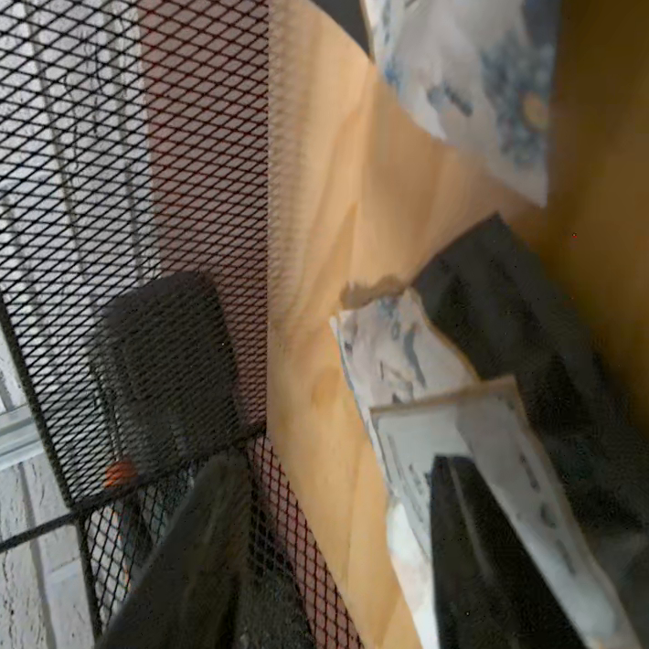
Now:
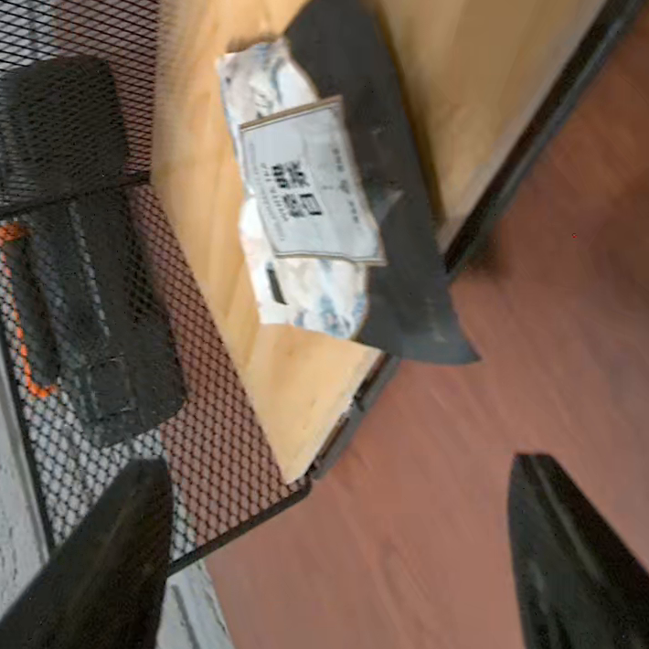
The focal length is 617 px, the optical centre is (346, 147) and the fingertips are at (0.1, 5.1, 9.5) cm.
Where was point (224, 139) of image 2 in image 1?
[355, 420]
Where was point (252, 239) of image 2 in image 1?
[407, 564]
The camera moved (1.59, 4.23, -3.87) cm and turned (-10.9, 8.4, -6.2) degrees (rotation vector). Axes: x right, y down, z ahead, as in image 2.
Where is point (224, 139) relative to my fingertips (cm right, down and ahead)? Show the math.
In image 1: (355, 420)
Lens distortion: small, but non-square pixels can throw off triangulation
Depth ≈ 22.4 cm
Right of the camera = (x - centre x) · depth / focal length = (224 - 346) · 22.4 / 617 = -4.4 cm
Down from the camera = (y - centre y) · depth / focal length = (139 - 147) · 22.4 / 617 = -0.3 cm
Offset = (right, down, depth) - fingertips = (-4.4, -0.3, 22.4) - (0.1, 5.1, 9.5) = (-4.5, -5.4, 12.9) cm
Would closing now pinch that exact spot? no
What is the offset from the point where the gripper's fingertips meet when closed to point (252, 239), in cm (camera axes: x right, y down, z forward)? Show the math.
In image 1: (407, 564)
Lens distortion: small
Without the rotation = (407, 564) rotated by (10.9, -8.4, 6.2) degrees = (280, 410)
Parallax in y = 410 - 239 = 171 px
Pixels from centre = 410 - 147 = 263 px
Depth = (focal length · move down - pixels from centre · move ahead) / parallax = (617 · 4.23 - 263 · (-3.87)) / 171 = (2609.91 - (-1017.81)) / 171 = 3627.72 / 171 = 21.2 cm
Right of the camera ≈ -3.2 cm
Down from the camera ≈ 2.9 cm
Offset = (right, down, depth) - fingertips = (-3.2, 2.9, 21.2) - (0.1, 5.1, 9.5) = (-3.3, -2.2, 11.7) cm
Would closing now pinch that exact spot? no
